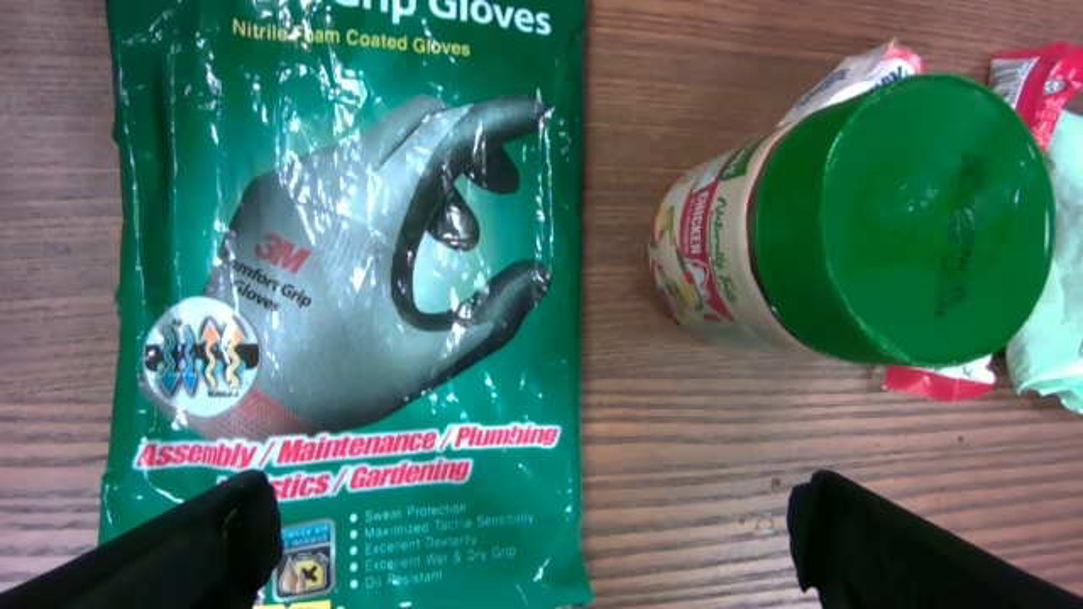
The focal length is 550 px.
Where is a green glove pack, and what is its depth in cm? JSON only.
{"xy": [347, 134], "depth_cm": 15.5}
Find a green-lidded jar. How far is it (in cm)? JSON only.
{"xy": [870, 242], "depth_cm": 11.8}
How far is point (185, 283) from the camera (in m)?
0.15
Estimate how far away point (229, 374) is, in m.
0.15
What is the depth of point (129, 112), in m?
0.14
